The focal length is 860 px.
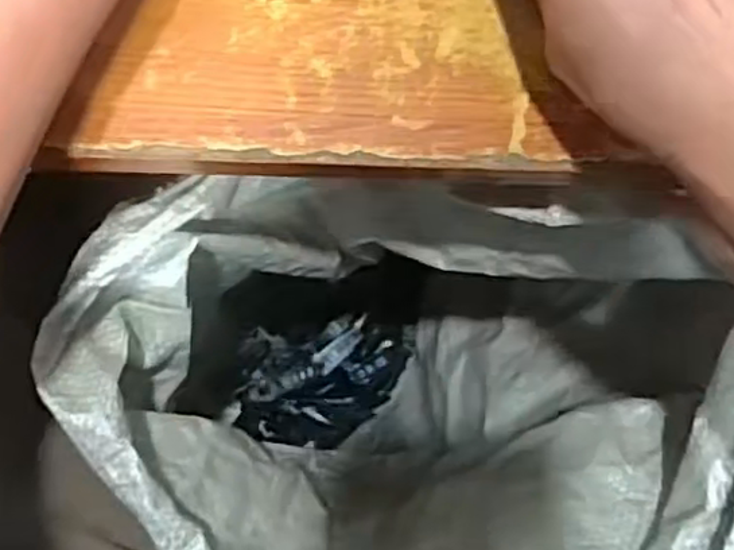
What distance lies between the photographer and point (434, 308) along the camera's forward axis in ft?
2.998

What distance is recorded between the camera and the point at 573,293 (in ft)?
2.318

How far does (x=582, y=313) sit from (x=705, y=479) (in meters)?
0.242

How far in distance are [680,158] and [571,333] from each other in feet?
1.290

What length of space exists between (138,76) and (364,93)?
0.096 meters

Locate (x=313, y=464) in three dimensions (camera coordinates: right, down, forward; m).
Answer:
(-0.042, 0.142, 0.655)

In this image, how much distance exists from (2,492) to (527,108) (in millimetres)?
324

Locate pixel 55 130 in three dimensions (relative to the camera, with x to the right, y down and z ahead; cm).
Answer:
(-13.3, -6.2, 35.6)

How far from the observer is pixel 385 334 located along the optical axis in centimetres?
92.8

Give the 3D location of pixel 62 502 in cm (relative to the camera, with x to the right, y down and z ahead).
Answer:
(-15.9, 11.8, 44.4)

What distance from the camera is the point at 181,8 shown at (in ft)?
1.173

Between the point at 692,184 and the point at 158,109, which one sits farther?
the point at 158,109

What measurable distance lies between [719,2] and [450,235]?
0.271 m

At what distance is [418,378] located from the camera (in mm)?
876

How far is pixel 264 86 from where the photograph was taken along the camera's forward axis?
357 mm

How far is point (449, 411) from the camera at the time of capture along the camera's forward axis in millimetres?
773

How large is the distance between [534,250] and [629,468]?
133 mm

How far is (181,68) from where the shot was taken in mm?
355

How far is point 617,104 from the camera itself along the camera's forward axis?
297 mm
